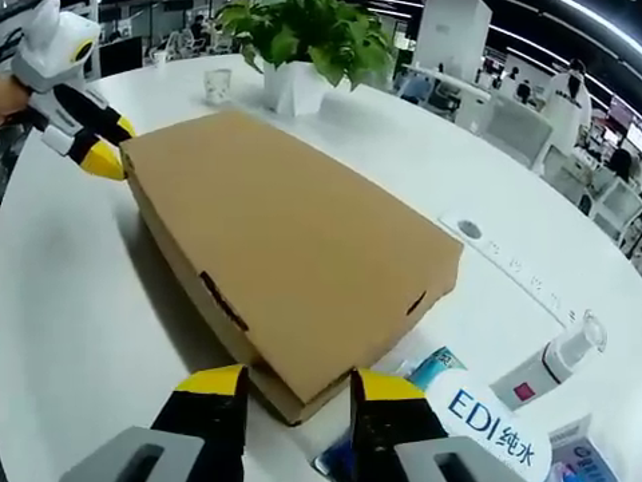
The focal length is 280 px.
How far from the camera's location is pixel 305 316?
118 millimetres

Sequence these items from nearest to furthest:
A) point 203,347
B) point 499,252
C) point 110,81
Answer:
point 203,347, point 499,252, point 110,81

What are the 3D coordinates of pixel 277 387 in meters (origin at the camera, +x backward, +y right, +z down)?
(-0.104, -0.017, 0.060)

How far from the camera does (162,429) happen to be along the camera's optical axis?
58mm

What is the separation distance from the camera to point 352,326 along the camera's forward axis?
11.8cm

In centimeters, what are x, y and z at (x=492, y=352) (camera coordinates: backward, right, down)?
(-22.6, 17.1, 10.9)

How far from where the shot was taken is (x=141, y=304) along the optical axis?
201mm

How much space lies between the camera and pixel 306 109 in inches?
23.23

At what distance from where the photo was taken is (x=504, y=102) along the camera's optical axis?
1255 millimetres

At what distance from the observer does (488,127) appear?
55.93 inches

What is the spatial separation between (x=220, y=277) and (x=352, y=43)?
0.529 meters

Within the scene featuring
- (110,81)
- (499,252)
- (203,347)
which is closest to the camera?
(203,347)

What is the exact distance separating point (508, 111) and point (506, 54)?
5.103m

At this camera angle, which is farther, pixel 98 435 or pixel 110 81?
pixel 110 81

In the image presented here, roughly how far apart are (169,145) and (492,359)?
1.180 feet

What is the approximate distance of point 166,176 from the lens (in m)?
0.179

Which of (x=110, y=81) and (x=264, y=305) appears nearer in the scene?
(x=264, y=305)

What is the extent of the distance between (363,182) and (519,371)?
0.617 ft

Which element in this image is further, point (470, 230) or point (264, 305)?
point (470, 230)

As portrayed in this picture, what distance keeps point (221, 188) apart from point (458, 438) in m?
0.181

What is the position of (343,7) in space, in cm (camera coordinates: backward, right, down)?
(-41.4, 5.4, -45.6)

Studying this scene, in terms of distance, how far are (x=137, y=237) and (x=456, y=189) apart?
48.7 cm

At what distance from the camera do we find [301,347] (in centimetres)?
10.7
